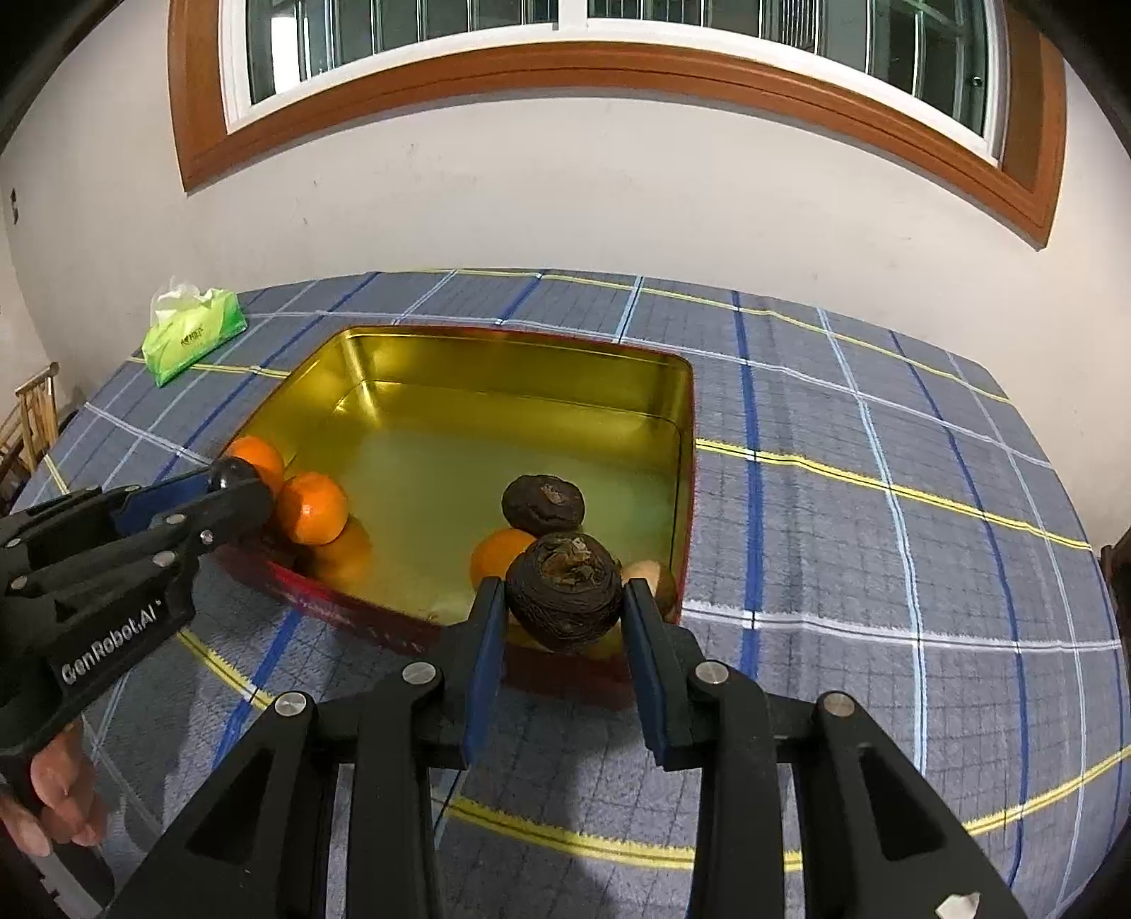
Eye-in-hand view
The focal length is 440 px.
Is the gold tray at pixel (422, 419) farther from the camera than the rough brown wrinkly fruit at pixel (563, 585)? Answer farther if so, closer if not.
Farther
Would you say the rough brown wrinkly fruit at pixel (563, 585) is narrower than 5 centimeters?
Yep
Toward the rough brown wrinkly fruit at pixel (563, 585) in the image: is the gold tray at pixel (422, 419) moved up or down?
Down
